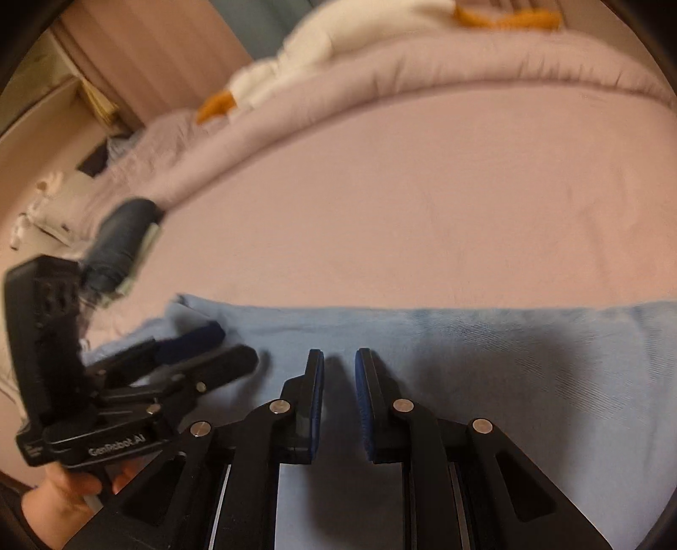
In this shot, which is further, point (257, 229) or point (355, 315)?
point (257, 229)

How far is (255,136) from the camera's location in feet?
0.98

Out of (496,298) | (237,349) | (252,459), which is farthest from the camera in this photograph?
(237,349)

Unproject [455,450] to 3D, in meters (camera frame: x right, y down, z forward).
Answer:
(0.035, 0.049, 0.062)

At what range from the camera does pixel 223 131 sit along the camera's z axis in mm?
303

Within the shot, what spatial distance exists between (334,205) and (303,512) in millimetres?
183

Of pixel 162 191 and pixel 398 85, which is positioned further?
pixel 162 191

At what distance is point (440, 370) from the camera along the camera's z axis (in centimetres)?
9.9

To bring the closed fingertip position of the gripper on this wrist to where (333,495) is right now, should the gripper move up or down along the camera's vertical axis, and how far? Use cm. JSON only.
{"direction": "down", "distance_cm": 5.0}

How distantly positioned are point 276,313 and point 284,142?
260 mm

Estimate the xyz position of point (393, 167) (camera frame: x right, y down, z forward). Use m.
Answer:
(0.040, -0.088, 0.175)

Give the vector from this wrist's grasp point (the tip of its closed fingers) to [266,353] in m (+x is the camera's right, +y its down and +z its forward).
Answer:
(-0.042, 0.000, 0.011)

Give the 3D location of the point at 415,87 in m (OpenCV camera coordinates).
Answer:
(0.089, -0.234, 0.230)

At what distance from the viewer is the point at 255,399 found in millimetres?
128

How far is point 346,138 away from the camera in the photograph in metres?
0.23

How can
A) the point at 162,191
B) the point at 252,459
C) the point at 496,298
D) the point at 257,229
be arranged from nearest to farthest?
the point at 252,459 → the point at 496,298 → the point at 257,229 → the point at 162,191

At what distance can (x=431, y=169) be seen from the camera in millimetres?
158

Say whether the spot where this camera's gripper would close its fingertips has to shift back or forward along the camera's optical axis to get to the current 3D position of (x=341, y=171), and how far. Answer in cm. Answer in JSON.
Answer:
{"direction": "forward", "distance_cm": 7.1}

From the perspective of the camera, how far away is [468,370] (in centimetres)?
9.3

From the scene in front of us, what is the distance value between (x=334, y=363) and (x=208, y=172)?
366 mm

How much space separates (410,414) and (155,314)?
0.825ft

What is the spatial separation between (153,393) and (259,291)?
0.307 ft

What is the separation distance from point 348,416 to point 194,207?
0.35 m

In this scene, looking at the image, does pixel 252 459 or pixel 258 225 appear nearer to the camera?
pixel 252 459

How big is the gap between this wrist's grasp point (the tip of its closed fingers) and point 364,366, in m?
0.03

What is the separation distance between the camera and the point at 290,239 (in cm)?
17.7

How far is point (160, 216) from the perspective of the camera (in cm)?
41.2
